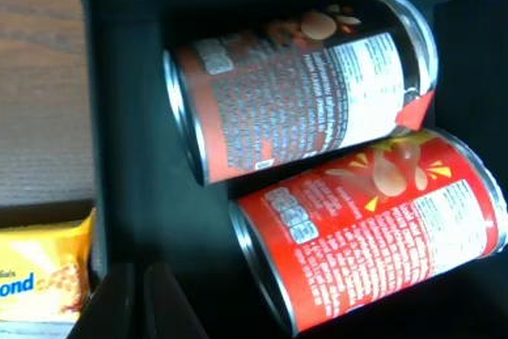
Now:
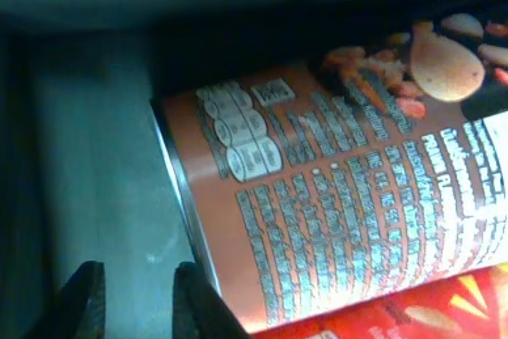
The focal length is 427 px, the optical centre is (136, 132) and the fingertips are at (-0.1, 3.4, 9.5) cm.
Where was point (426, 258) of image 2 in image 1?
[310, 121]
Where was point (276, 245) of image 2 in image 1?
[231, 106]
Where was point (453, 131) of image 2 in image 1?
[318, 53]
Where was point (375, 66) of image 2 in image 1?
[284, 26]
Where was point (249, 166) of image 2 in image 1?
[216, 68]
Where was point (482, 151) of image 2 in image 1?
[332, 62]
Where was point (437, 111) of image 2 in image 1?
[311, 44]
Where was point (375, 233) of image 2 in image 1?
[280, 102]
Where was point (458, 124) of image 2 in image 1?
[321, 49]
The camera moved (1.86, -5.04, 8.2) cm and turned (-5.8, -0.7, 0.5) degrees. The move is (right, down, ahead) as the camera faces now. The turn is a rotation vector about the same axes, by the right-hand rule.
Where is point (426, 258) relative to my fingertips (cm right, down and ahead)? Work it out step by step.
In image 1: (310, 121)
Lens distortion: small
With the camera's turn undone = (310, 121) rotated by (5.8, 0.7, -0.5) degrees = (317, 76)
Shift in y = 76 − 258 = -182 px
Pixels from centre = 76 − 132 = -56 px
Depth = (focal length × move down − pixels from centre × move ahead) / shift = (427 × (-5.04) − (-56) × 8.2) / (-182) = (-2152.08 − (-459.2)) / (-182) = -1692.88 / (-182) = 9.3 cm
Right of the camera = (x − centre x) × depth / focal length = (426 − 136) × 9.3 / 427 = 6.3 cm
Down from the camera = (y − centre y) × depth / focal length = (258 − 132) × 9.3 / 427 = 2.7 cm
From the fingertips = (right, down, depth) − fingertips = (6.3, 2.7, 9.3) − (-0.1, 3.4, 9.5) = (6.4, -0.7, -0.2) cm
Between the fingers? no
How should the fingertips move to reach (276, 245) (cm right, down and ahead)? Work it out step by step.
In image 1: (231, 106)
Lens distortion: small
With the camera's turn undone = (231, 106) rotated by (5.8, 0.7, -0.5) degrees = (237, 61)
Shift in y = 61 − 245 = -184 px
Pixels from centre = 61 − 132 = -71 px
Depth = (focal length × move down − pixels from centre × move ahead) / shift = (427 × (-5.04) − (-71) × 8.2) / (-184) = (-2152.08 − (-582.2)) / (-184) = -1569.88 / (-184) = 8.5 cm
Right of the camera = (x − centre x) × depth / focal length = (276 − 136) × 8.5 / 427 = 2.8 cm
Down from the camera = (y − centre y) × depth / focal length = (245 − 132) × 8.5 / 427 = 2.2 cm
From the fingertips = (right, down, depth) − fingertips = (2.8, 2.2, 8.5) − (-0.1, 3.4, 9.5) = (2.9, -1.2, -1.0) cm
Between the fingers? maybe
